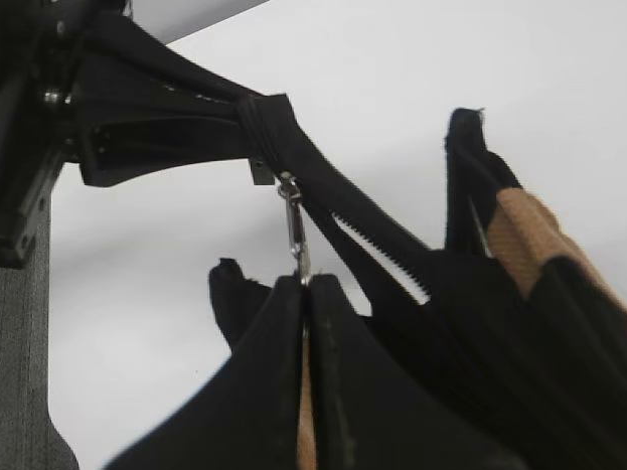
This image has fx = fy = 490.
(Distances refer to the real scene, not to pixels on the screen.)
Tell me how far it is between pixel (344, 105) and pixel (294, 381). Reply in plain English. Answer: Pixel (294, 381) lies at a distance from pixel (344, 105) of about 38.3 cm.
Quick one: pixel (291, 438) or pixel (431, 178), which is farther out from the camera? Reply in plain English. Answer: Given pixel (431, 178) and pixel (291, 438), the farther one from the lens is pixel (431, 178).
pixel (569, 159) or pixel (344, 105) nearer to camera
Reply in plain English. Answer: Of pixel (344, 105) and pixel (569, 159), the one nearer the lens is pixel (569, 159).
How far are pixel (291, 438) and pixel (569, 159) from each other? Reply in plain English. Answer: The Euclidean distance from pixel (291, 438) to pixel (569, 159) measures 33.9 cm.
